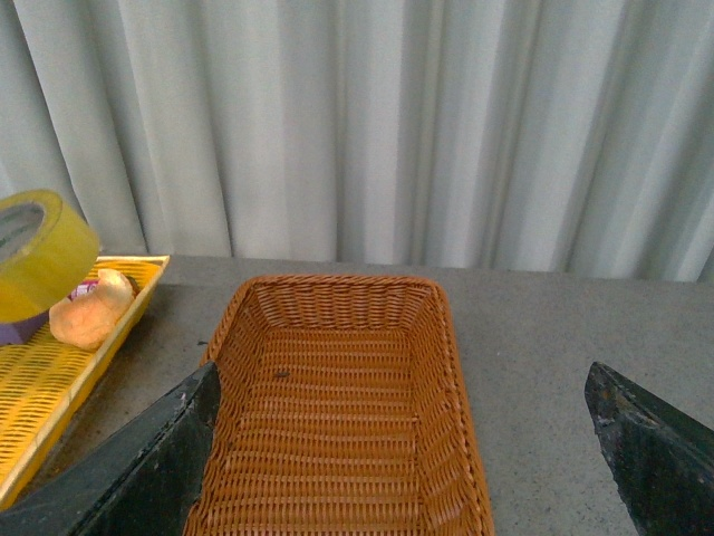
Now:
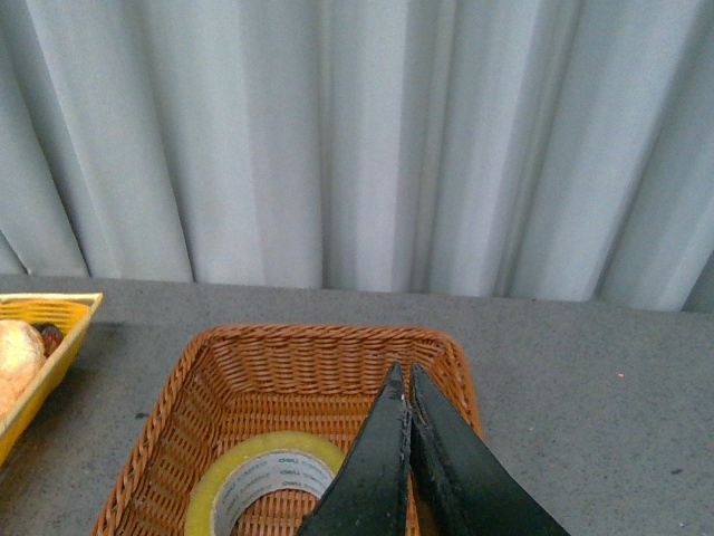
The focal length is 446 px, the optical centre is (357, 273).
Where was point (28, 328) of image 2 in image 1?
[121, 275]
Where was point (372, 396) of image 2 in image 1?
[376, 330]
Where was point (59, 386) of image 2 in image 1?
[137, 325]
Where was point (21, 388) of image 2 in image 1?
[119, 315]
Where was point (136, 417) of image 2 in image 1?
[198, 343]
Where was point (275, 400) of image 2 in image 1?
[302, 332]
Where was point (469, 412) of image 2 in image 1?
[445, 327]
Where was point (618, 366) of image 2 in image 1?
[572, 315]
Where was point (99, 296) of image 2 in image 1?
[167, 258]
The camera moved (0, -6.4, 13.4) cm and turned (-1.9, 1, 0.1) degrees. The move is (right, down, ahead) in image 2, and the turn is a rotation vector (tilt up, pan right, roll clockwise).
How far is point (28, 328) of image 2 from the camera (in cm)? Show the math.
Same point in image 1: (121, 275)
Lens distortion: small
Without the rotation = (121, 275) rotated by (1.9, -1, -0.1) degrees = (111, 261)
Parallax in x = 111 - 28 = 83 px
Pixels from centre = 111 - 357 = -246 px
Depth = (focal length * move right - pixels from centre * move ahead) / parallax = (446 * 0 - (-246) * 13.4) / 83 = (0 - (-3296.4)) / 83 = 3296.4 / 83 = 39.7 cm
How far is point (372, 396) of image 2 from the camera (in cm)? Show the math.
Same point in image 1: (376, 330)
Lens distortion: small
Without the rotation = (376, 330) rotated by (1.9, -1, -0.1) degrees = (368, 315)
Parallax in y = 315 - 396 = -81 px
Pixels from centre = 315 - 273 = 42 px
Depth = (focal length * move down - pixels from centre * move ahead) / parallax = (446 * (-6.4) - 42 * 13.4) / (-81) = (-2854.4 - 562.8) / (-81) = -3417.2 / (-81) = 42.2 cm
